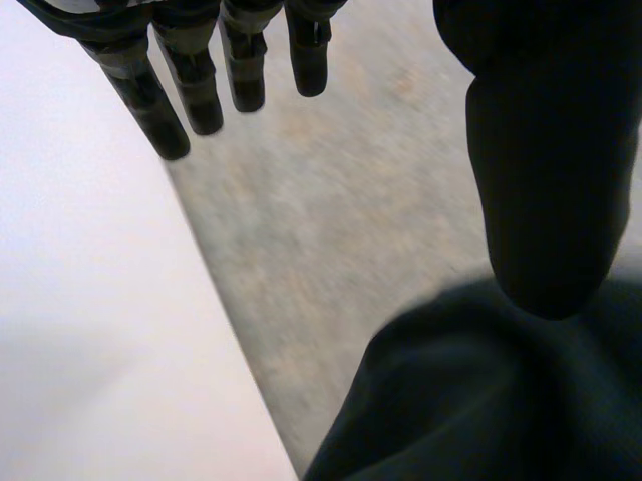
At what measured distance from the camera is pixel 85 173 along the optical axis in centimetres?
45.6

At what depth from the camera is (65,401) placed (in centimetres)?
41.7

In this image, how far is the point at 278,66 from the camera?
0.492m

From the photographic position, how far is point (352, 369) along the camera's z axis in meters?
0.507

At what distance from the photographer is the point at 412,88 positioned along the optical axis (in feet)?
1.602

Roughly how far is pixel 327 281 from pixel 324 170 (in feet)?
0.459

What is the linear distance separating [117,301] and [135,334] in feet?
0.144

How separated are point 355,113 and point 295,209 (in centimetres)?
14.2

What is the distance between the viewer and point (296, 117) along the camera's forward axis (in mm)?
495

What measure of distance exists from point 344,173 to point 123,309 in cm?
30.9

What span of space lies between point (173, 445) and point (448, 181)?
0.466 m

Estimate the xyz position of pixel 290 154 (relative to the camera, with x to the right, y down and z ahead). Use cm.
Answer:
(-4.0, -11.3, 49.7)

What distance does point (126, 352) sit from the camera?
450 mm

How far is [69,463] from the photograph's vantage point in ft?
1.369

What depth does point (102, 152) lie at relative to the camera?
0.469 metres

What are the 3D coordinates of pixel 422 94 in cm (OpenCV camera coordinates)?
(12.5, -18.6, 48.8)

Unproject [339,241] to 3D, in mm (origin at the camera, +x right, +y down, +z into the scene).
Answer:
(22, -4, 500)

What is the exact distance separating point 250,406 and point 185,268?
19.6 cm
